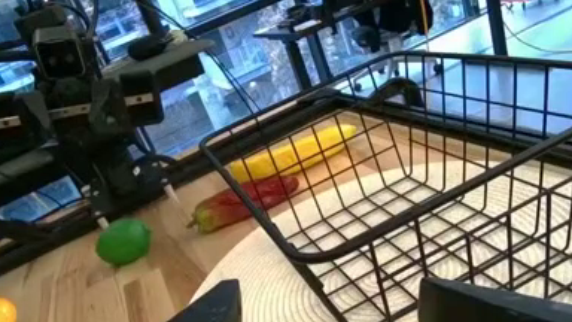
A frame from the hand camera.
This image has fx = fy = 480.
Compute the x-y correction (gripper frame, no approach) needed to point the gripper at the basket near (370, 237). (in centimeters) right 3, then down 3
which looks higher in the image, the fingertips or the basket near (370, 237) the basket near (370, 237)
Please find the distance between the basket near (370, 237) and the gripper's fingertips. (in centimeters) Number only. 11
